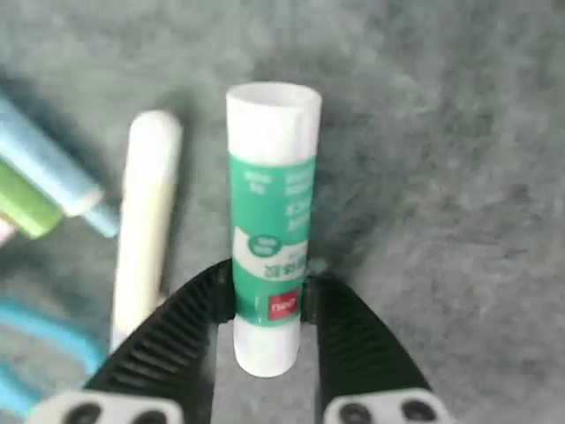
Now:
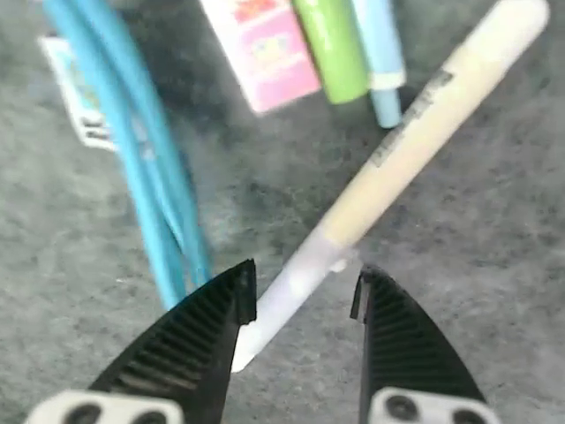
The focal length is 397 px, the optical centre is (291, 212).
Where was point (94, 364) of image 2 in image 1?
out of view
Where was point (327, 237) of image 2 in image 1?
[119, 327]
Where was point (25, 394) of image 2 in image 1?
out of view
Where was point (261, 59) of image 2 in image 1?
out of view
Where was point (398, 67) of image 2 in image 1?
[84, 192]
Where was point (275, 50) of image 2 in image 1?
out of view
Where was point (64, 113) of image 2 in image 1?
out of view
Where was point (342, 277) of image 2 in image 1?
hidden
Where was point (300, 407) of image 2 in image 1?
out of view
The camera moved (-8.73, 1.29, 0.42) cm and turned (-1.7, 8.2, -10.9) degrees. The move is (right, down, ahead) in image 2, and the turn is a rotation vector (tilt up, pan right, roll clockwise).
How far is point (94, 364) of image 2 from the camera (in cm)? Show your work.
In image 1: out of view, so can't triangulate
Depth ≈ 16.4 cm
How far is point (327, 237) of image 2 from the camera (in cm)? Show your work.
In image 1: (119, 327)
Lens distortion: small
With the camera's turn undone = (119, 327) rotated by (1.7, -8.2, 10.9) degrees = (29, 280)
Shift in x = 29 − 327 = -298 px
Pixels from centre = 29 − 291 = -262 px
Depth = (focal length × move right − pixels from centre × move ahead) / shift = (397 × (-8.73) − (-262) × 0.42) / (-298) = (-3465.81 − (-110.04)) / (-298) = -3355.77 / (-298) = 11.3 cm
